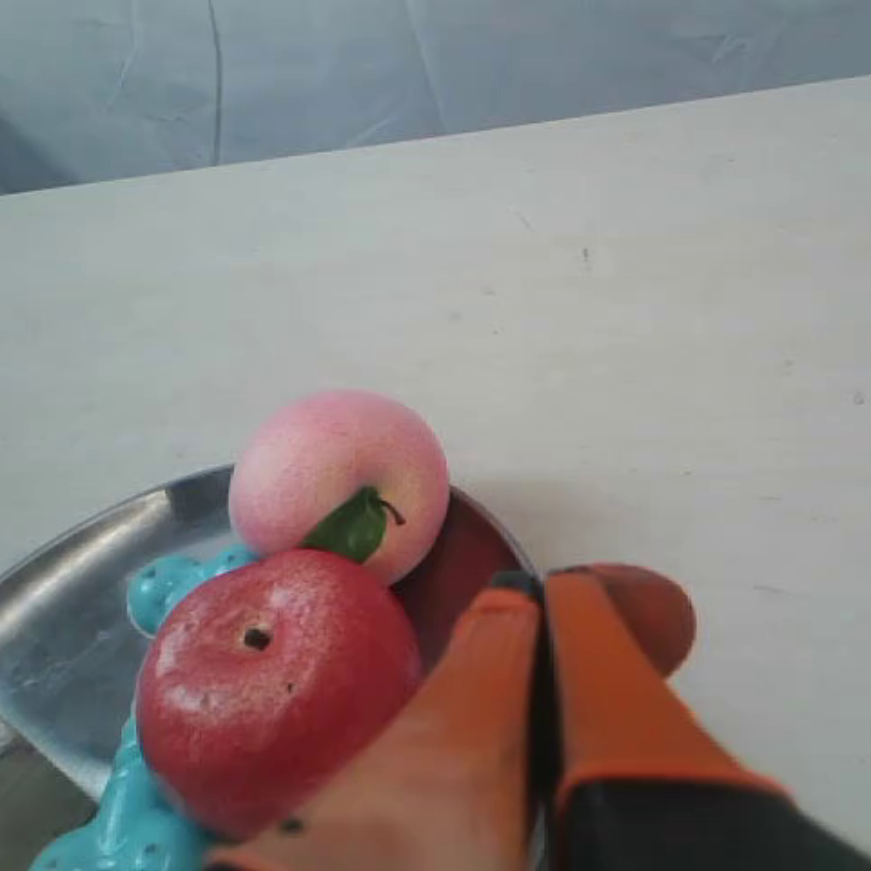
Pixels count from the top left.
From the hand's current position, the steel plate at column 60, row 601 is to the left.
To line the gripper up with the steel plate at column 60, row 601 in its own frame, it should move 7.6 inches to the left and 5.2 inches down.
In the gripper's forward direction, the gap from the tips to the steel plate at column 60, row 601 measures 8.4 inches.
